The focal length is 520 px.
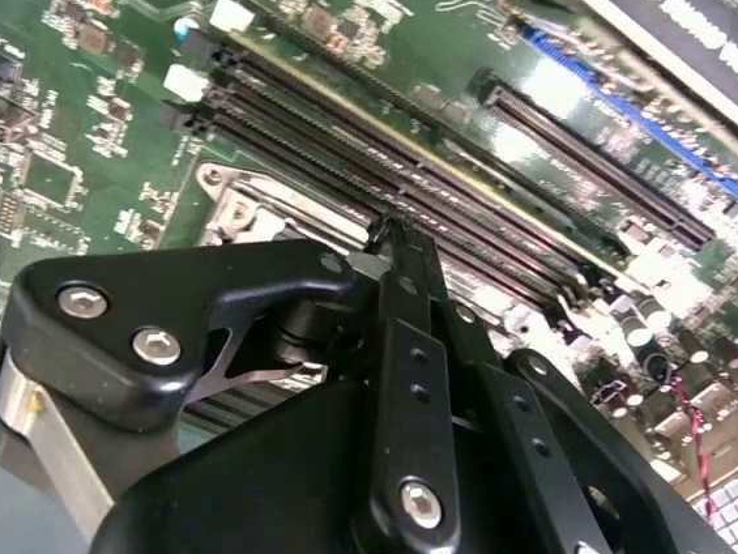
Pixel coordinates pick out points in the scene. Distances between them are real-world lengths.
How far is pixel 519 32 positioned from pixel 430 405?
0.369 feet

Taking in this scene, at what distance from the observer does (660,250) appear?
0.179 meters

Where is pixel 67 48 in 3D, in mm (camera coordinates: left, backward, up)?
(87, -148, 66)

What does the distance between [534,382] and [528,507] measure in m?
0.044

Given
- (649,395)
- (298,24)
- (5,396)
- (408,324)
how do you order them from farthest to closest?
1. (649,395)
2. (298,24)
3. (408,324)
4. (5,396)

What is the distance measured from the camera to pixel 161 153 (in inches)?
6.45

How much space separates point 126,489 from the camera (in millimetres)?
64

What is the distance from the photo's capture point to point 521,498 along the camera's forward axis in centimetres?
7.4

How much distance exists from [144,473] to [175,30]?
12.5cm

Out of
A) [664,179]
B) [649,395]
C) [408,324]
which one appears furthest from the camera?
[649,395]

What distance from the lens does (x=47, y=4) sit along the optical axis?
141 mm

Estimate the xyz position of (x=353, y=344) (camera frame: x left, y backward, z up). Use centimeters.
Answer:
(0.3, -11.1, -1.4)

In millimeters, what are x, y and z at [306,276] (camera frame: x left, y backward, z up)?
(13, -106, 0)

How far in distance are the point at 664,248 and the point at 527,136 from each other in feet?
0.227

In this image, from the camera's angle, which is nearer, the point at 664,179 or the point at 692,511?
the point at 692,511

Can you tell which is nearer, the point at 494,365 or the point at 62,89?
the point at 494,365

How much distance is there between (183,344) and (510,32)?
12.3cm

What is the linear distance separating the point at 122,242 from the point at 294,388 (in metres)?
0.088

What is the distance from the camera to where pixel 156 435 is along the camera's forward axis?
0.072m

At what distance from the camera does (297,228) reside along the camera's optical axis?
0.172m

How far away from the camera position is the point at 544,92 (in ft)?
0.500

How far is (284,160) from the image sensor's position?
0.525 feet
